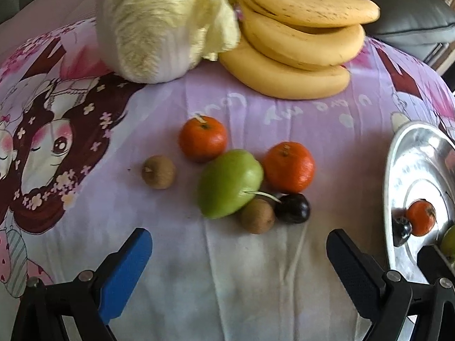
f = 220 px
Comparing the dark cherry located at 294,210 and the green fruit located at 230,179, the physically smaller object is the dark cherry.
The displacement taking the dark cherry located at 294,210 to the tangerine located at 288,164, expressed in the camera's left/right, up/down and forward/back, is 0.2 in left, 1.3 in up and 0.1 in forward.
